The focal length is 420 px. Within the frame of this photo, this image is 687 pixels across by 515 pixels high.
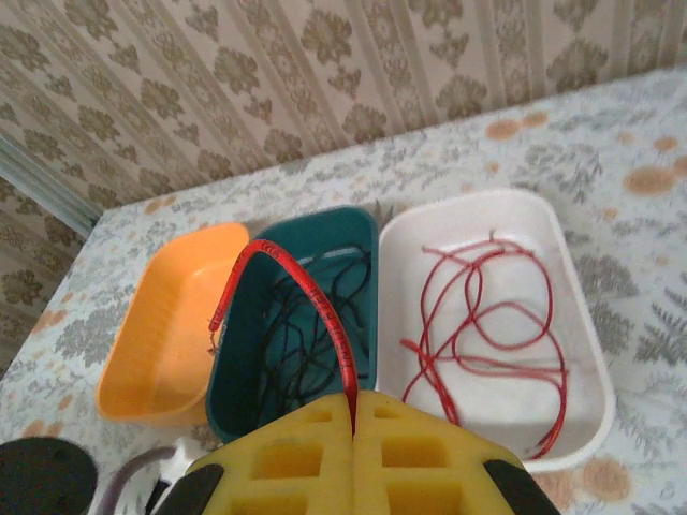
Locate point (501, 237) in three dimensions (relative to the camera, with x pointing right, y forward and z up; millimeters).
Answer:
(159, 428, 20)

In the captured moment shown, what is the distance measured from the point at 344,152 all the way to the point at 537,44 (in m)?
0.288

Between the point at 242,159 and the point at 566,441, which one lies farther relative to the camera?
the point at 242,159

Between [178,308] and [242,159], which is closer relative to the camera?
[178,308]

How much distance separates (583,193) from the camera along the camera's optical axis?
430mm

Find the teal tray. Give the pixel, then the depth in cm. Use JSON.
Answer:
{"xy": [361, 227], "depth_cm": 46.3}

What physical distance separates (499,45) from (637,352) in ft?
1.248

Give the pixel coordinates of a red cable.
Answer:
(313, 292)

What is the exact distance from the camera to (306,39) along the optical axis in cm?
53.0

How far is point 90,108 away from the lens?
2.177 feet

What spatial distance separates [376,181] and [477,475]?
0.527m

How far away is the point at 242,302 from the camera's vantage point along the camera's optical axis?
0.451 meters

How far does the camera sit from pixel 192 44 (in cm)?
55.5

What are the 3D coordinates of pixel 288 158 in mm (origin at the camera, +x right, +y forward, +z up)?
(-96, 692, 163)

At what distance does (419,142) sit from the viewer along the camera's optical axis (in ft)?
1.908

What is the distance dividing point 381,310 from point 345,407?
11.38 inches

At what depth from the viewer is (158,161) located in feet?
2.427

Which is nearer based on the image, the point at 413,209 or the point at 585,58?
the point at 413,209

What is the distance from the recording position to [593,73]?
20.37 inches
